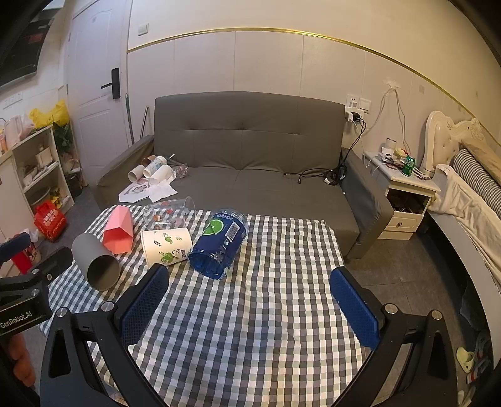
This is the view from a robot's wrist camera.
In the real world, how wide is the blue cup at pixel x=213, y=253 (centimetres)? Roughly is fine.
approximately 6 centimetres
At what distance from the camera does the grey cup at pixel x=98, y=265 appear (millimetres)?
approximately 267 millimetres
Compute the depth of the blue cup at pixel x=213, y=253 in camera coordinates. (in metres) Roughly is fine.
approximately 0.26 metres
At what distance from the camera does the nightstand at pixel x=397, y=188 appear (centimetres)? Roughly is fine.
approximately 83 centimetres
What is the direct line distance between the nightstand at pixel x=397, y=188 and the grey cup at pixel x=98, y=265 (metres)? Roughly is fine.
approximately 1.25 metres
